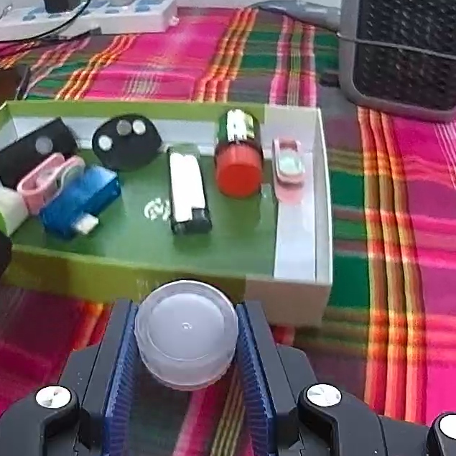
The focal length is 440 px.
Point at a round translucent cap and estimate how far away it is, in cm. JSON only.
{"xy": [185, 344], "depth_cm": 11.0}
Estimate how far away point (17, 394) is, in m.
0.182
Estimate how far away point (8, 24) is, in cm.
53.3
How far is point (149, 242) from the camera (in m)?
0.247
